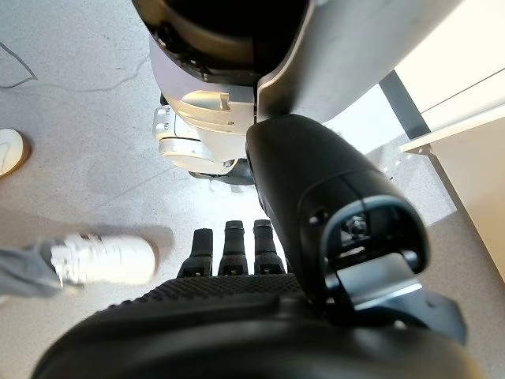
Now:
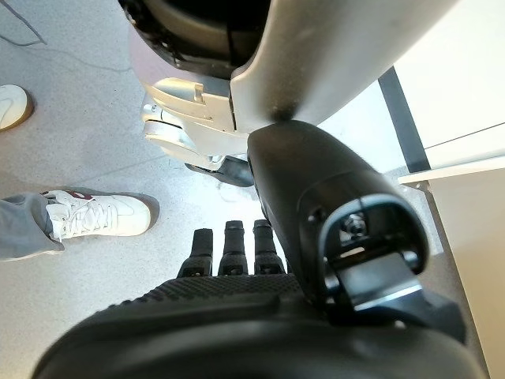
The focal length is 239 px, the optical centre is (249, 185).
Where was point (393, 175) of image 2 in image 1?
[394, 145]
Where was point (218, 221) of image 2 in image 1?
hidden
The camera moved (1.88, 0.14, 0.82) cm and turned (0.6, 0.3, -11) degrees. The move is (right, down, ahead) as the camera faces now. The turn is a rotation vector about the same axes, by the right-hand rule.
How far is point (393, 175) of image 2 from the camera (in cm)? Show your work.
Match in image 1: (394, 145)
Lens distortion: small
Without the rotation = (394, 145) rotated by (-0.6, -0.3, 11) degrees = (397, 176)
Shift in x = 397 - 393 = 4 px, too small to triangulate
Depth by eye: about 71.4 cm
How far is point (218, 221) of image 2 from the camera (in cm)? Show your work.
Match in image 1: hidden, so can't triangulate
Depth by eye: about 73.7 cm
